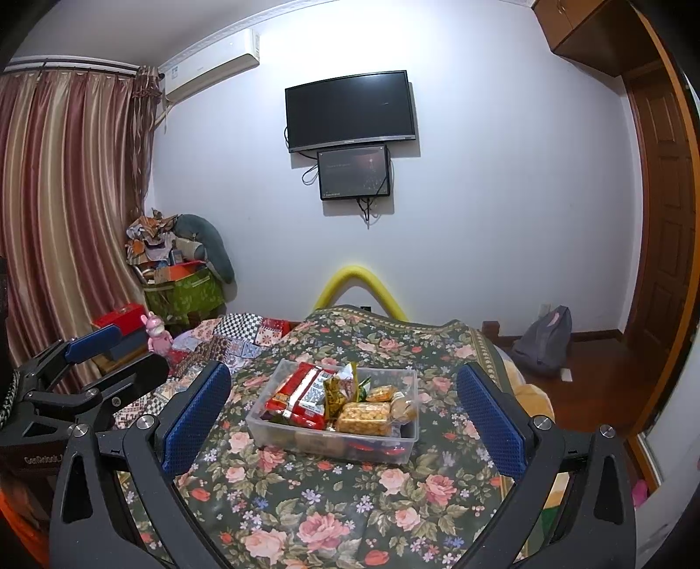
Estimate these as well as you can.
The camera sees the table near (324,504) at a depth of 280 mm.
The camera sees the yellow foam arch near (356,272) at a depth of 1607 mm.
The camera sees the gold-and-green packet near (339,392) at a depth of 378 mm.
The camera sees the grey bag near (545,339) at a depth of 1143 mm.
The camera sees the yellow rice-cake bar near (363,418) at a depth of 343 mm.
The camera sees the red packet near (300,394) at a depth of 382 mm.
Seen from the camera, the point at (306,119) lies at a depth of 1312 mm.
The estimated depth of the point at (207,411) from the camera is 87 mm.
